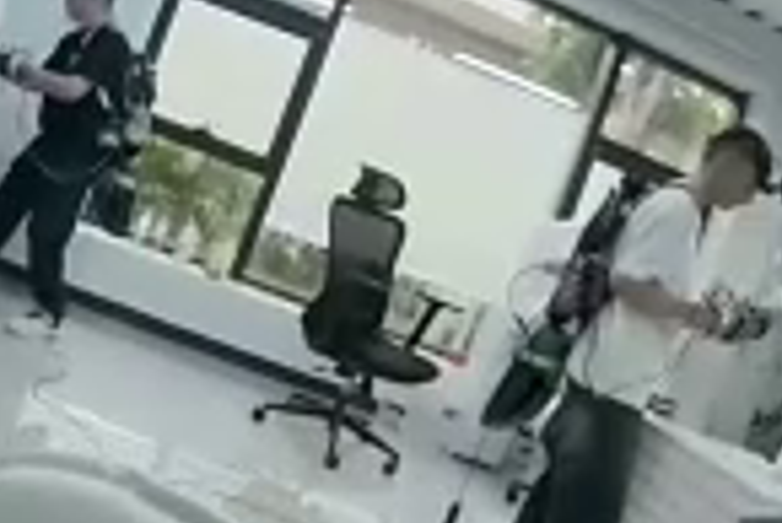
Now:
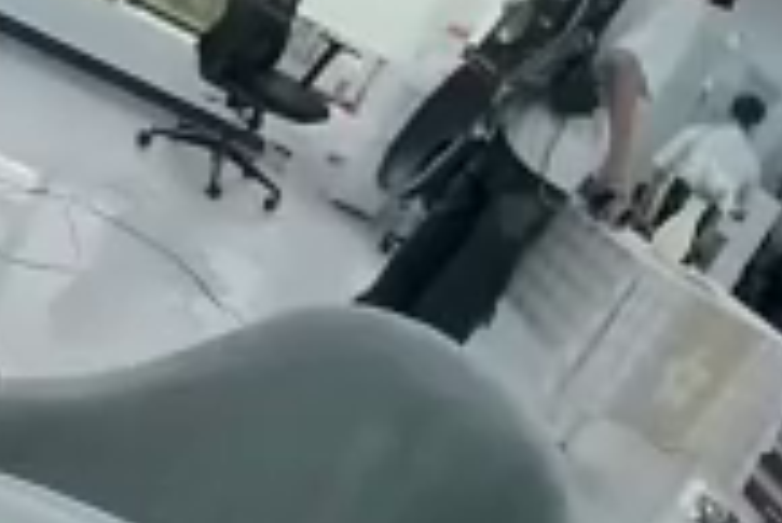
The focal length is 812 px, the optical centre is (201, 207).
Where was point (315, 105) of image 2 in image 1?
[423, 364]
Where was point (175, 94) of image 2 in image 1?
[284, 364]
